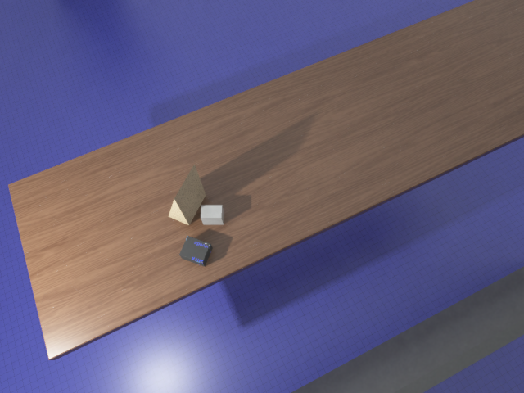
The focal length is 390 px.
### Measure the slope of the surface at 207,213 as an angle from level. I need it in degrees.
About 2 deg

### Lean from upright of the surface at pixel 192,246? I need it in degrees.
About 90 deg

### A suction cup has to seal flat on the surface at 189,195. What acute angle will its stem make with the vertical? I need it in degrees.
About 90 deg

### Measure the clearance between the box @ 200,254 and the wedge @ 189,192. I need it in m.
About 0.042 m

